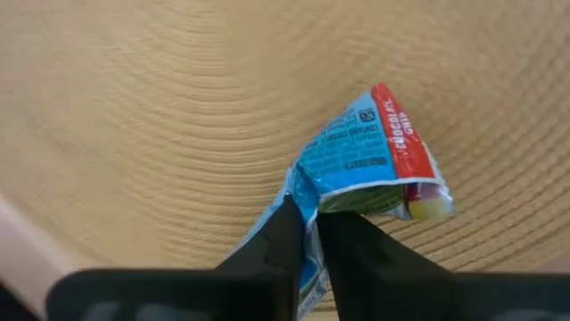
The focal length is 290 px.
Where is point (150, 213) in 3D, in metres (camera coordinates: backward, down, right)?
(-0.145, 0.027, -0.067)

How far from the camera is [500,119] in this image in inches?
3.98

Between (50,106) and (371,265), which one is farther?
(50,106)

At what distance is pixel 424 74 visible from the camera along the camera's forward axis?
10.3cm

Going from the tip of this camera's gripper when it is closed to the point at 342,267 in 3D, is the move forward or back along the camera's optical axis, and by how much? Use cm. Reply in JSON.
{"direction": "back", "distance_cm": 2.9}

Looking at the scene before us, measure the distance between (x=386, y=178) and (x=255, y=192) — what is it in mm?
63

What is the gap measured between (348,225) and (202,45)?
0.092 meters

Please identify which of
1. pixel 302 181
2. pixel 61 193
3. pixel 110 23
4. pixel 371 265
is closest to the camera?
pixel 371 265

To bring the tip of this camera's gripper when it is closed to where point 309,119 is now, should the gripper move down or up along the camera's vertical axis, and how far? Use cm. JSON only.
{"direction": "up", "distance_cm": 3.5}

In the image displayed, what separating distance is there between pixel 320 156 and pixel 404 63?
0.156ft

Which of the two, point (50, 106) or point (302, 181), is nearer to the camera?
point (302, 181)

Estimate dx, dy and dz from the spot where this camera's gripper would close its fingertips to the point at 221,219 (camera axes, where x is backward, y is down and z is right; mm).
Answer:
(-25, 9, -39)

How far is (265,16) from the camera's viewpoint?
110 mm

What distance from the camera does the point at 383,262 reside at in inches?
2.36

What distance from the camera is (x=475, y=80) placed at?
0.328ft

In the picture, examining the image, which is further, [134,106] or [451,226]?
[134,106]

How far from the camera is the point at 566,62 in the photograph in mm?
94

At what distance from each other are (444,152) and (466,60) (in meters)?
0.033

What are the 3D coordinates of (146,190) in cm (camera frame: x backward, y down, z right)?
(-14.2, 1.5, -6.8)

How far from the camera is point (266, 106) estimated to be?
0.388 ft

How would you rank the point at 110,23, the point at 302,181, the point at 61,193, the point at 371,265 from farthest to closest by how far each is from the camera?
the point at 61,193 > the point at 110,23 > the point at 302,181 > the point at 371,265

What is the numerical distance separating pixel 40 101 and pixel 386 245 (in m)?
0.173

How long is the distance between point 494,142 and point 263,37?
0.094m

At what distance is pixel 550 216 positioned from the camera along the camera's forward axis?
0.341 ft

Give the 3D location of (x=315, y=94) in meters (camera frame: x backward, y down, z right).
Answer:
(-0.113, -0.026, 0.013)

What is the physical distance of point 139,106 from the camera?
0.133 metres

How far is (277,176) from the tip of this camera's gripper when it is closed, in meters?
0.022
